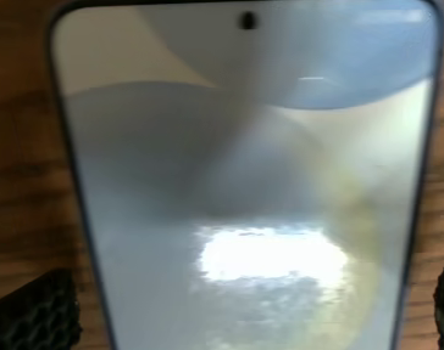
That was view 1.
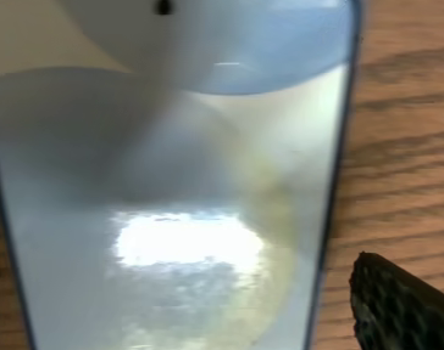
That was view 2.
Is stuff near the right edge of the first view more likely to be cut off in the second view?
no
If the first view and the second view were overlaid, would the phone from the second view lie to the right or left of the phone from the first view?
left
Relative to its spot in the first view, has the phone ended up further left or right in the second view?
left
